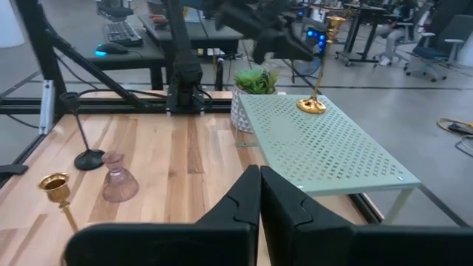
the gold holder @ (53, 184) left/right of gripper = Left
the gold holder @ (53, 184) ahead of fingertips along the tool axis = 16.6 centimeters
the gold holder @ (53, 184) height off gripper centerline, wrist view = Down 11.2 centimeters
